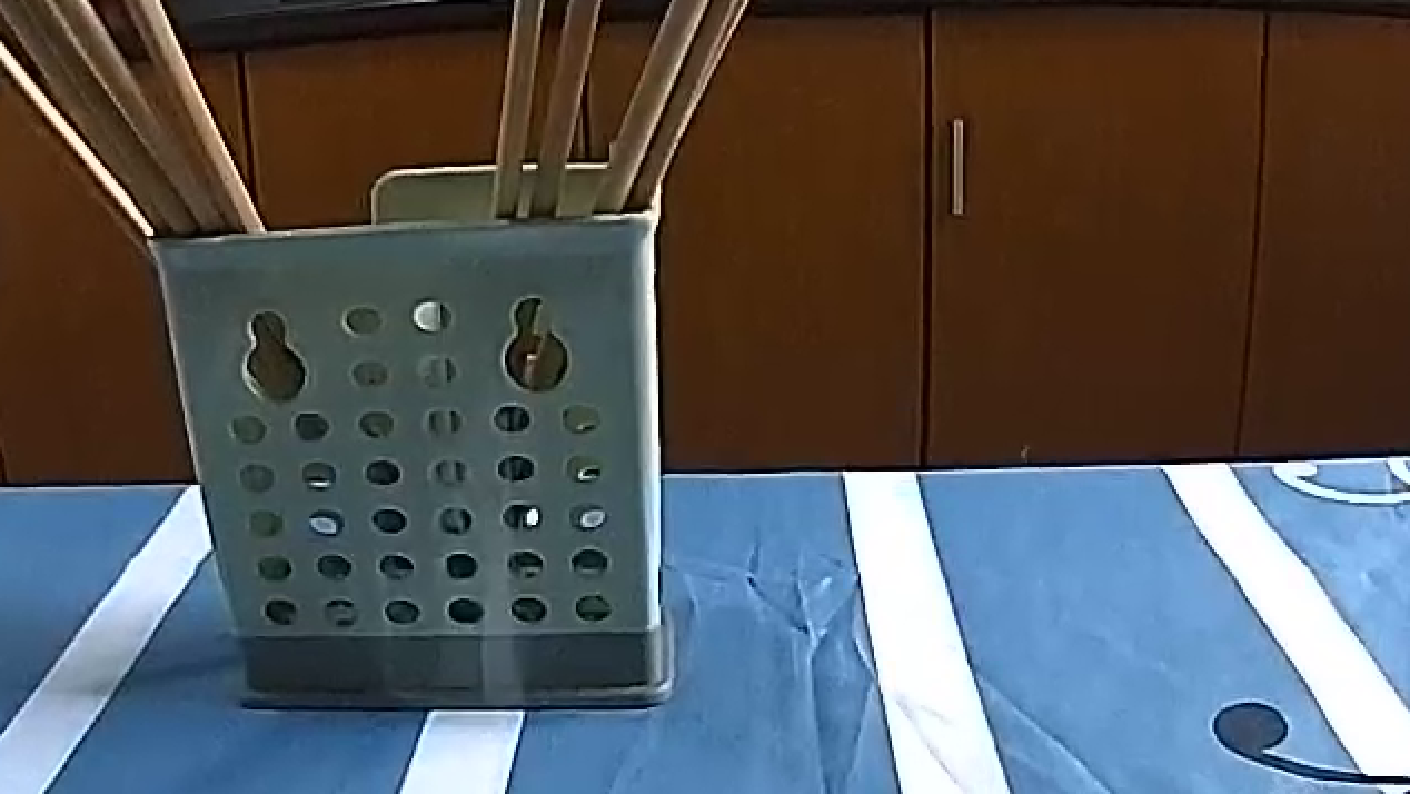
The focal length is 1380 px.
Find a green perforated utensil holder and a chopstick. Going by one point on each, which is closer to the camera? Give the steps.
Green perforated utensil holder: pixel (416, 399), depth: about 35.7 cm
Chopstick: pixel (517, 76), depth: about 31.6 cm
Compare the depths: 31.6 < 35.7
Closer: chopstick
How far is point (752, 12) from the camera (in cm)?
144.8
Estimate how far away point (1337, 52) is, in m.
1.48
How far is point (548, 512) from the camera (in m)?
0.37
